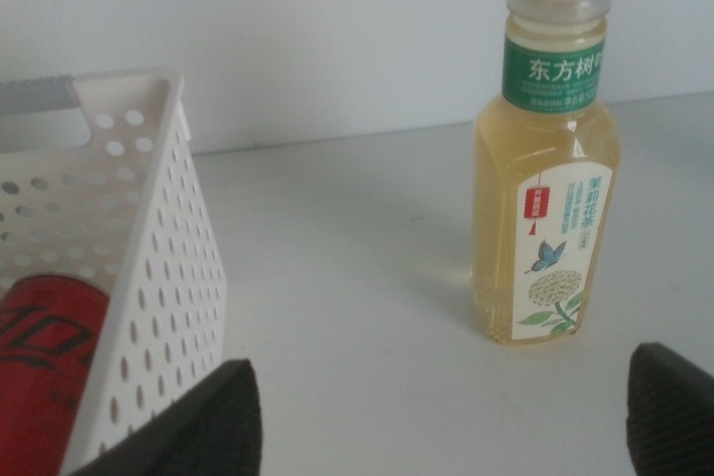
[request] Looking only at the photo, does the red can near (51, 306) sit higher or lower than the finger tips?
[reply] higher
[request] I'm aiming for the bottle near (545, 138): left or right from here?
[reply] right
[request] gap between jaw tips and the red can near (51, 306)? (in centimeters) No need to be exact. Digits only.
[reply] 26
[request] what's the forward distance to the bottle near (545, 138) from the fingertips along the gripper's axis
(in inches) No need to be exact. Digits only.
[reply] 6
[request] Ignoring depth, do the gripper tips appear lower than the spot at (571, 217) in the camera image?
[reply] yes
